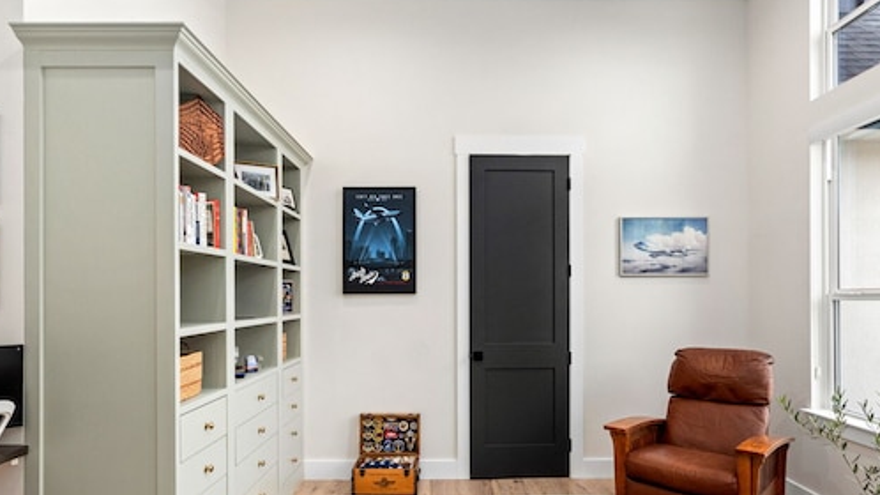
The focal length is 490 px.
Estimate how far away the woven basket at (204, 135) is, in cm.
222.1
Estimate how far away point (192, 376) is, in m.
2.09
